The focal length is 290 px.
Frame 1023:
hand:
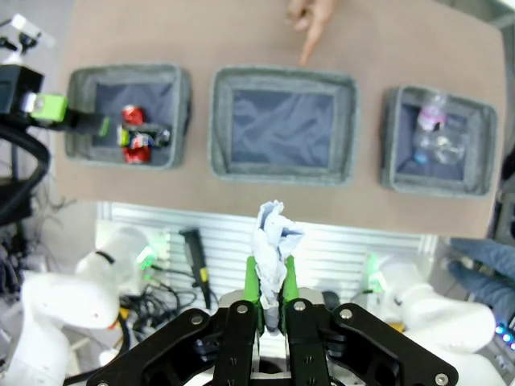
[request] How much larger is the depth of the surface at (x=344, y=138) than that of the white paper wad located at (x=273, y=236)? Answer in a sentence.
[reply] It's 47.8 cm farther away.
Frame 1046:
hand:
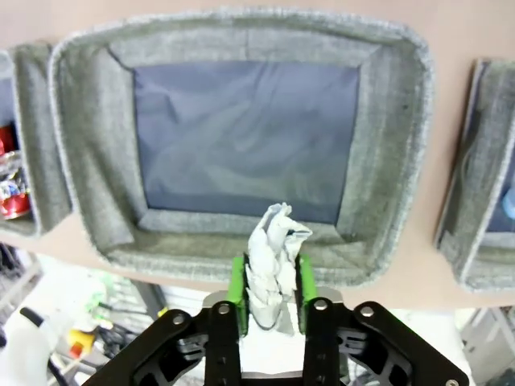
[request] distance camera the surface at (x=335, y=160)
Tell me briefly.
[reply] Somewhere near 27.1 cm.
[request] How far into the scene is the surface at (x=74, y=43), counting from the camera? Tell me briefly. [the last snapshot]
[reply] Roughly 17.4 cm.
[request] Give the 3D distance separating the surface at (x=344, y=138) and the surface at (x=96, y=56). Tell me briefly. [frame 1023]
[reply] roughly 63.4 cm
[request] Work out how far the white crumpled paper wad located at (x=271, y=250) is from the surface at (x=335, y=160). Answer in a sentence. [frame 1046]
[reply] That's roughly 17.1 cm.
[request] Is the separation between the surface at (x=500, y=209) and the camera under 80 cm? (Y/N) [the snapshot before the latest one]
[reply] N
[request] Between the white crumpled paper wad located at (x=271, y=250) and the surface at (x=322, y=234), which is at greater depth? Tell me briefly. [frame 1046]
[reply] Probably the surface at (x=322, y=234).
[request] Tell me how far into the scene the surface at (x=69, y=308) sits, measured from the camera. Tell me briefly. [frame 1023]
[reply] About 45.9 cm.
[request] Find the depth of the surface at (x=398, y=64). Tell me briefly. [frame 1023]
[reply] 57.4 cm or so.
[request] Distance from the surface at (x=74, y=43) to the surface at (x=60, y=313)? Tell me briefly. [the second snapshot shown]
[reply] ~53.3 cm
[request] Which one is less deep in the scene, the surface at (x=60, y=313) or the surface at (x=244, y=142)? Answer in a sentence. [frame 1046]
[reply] The closer one is the surface at (x=244, y=142).
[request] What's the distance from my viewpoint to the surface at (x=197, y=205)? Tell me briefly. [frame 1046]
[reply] Roughly 31.3 cm from the viewpoint.
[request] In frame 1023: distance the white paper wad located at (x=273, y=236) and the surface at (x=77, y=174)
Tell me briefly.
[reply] Estimated: 72.8 cm.
